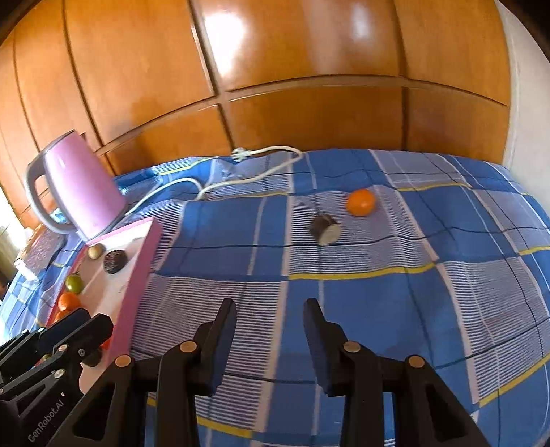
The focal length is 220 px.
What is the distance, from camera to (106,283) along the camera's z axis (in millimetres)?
254

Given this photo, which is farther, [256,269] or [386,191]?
[386,191]

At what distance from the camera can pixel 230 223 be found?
30.8 centimetres

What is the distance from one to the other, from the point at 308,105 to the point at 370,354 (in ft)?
1.466

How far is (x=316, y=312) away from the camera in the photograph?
0.102 meters

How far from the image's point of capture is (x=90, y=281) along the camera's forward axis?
264 millimetres

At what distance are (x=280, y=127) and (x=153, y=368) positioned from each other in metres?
0.463

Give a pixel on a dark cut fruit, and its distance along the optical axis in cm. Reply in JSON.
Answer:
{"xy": [324, 229], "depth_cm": 23.8}

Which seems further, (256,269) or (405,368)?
(256,269)

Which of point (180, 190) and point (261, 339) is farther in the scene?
point (180, 190)

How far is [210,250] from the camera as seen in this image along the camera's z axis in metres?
0.277

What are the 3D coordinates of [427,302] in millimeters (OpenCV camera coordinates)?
(144, 70, 163)

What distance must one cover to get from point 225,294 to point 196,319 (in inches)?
1.60

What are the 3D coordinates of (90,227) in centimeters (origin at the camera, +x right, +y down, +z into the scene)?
(-38.2, -0.3, 34.6)

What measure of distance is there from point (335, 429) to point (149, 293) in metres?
0.244

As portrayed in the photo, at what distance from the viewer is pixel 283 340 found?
0.556 ft

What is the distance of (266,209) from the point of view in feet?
1.035

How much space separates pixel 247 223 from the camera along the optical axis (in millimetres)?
302
